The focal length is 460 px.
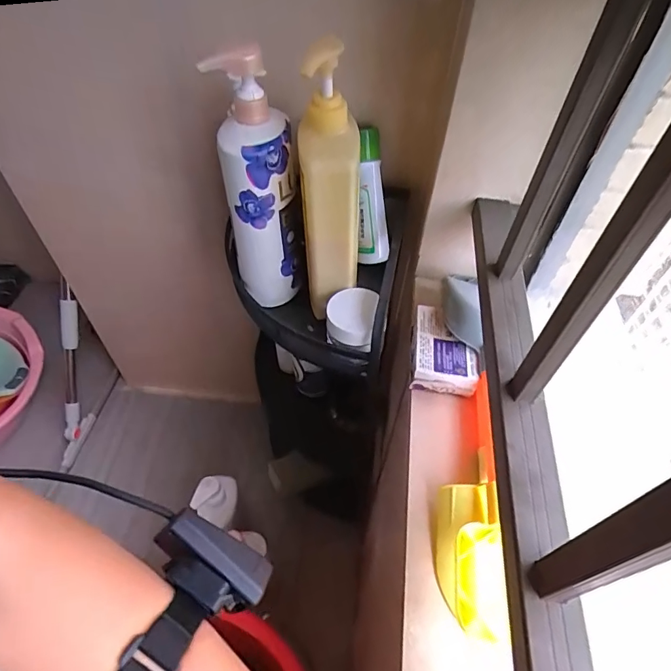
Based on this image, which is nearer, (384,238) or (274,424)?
(384,238)

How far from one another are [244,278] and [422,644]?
0.41 m

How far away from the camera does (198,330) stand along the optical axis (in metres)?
1.01

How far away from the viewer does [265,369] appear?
1050 mm

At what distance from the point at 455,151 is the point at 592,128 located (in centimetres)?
12.5

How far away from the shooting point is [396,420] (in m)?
0.75

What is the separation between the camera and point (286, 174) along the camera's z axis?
1.552ft

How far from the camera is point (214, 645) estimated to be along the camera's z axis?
0.25 m

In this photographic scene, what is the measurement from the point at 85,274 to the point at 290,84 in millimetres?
592

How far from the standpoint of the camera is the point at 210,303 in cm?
92.2

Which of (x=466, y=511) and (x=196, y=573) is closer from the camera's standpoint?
(x=196, y=573)

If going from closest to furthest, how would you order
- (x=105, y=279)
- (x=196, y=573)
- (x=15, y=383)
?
(x=196, y=573)
(x=105, y=279)
(x=15, y=383)

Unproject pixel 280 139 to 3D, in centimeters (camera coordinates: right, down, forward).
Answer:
(-5.4, -19.0, 45.0)

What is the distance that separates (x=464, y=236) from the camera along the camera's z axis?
550 mm

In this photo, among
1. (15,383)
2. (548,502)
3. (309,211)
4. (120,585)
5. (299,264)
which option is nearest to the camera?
(120,585)

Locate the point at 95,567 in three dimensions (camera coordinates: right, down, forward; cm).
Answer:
(-12.1, 11.7, 23.4)

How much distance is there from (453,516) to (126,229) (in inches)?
27.64

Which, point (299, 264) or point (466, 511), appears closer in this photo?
point (466, 511)

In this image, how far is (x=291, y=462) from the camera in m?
0.94

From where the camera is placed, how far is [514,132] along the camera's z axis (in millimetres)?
501

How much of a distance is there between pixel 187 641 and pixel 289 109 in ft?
1.98

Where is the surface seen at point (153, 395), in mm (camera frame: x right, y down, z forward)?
(-463, 152, 1177)

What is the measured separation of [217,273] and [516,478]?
690 millimetres
